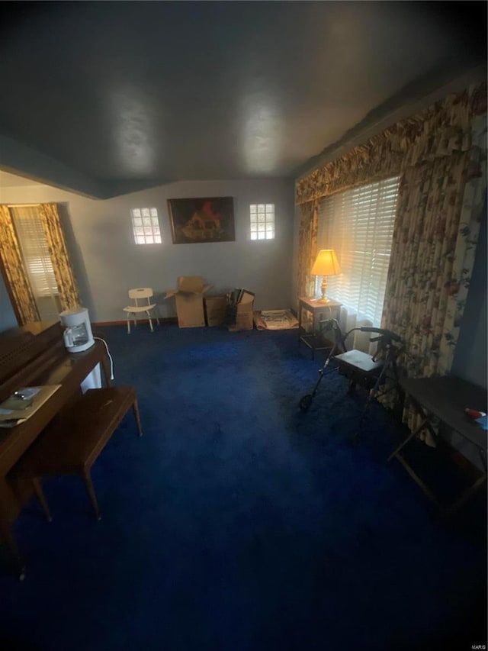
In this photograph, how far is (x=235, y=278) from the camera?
4.89 metres

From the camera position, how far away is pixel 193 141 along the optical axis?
248 centimetres

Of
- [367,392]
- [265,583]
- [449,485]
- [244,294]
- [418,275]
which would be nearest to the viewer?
[265,583]

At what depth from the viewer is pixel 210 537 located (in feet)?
4.52

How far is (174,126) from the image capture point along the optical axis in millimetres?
2094

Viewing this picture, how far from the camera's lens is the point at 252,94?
5.36 ft

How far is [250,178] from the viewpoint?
14.3 feet

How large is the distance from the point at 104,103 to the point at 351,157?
7.04 feet

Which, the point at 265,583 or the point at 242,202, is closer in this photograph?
the point at 265,583

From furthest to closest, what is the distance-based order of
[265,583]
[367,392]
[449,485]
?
[367,392]
[449,485]
[265,583]

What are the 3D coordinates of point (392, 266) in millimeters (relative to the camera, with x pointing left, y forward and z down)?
(-1235, 2129, -489)

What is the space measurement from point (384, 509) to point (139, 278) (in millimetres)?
4669

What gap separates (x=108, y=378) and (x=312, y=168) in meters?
3.79

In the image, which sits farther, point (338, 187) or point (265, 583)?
point (338, 187)

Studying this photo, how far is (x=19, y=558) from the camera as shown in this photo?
122 cm

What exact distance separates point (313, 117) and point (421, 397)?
220 cm

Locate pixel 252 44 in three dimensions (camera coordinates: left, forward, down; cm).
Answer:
(-4, 117, -129)

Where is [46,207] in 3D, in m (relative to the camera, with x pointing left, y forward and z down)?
(3.13, 4.05, -1.86)

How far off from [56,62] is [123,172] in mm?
2738

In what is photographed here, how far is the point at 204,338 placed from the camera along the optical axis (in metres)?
4.13

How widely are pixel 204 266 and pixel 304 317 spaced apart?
2062 mm

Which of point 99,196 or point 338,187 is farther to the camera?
point 99,196

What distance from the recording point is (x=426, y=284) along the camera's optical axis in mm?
1801
